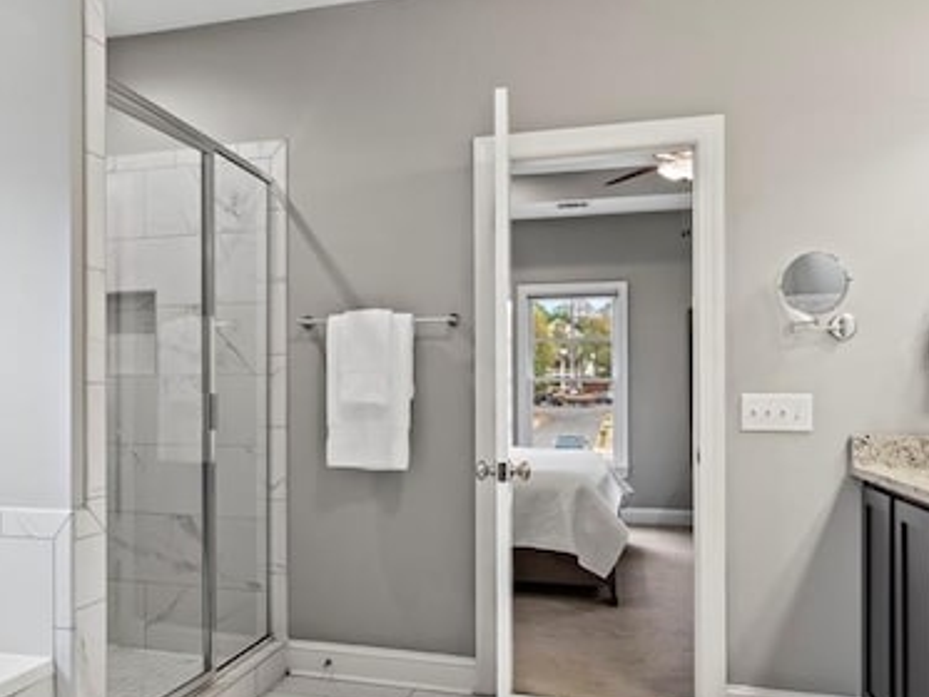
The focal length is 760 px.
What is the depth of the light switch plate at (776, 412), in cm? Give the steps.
Opposite edges: (739, 412), (813, 412)
Actual span ≈ 24.8 cm
Apparent span = 813 - 739 = 74 px
Depth = focal length * actual span / apparent span = 760 * 24.8 / 74 = 254.7 cm
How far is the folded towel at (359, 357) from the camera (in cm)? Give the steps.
Opposite edges: (360, 309), (359, 405)
Actual span ≈ 36.2 cm
Apparent span = sqrt((360 - 359)^2 + (405 - 309)^2) = 96 px
Depth = focal length * actual span / apparent span = 760 * 36.2 / 96 = 286.6 cm
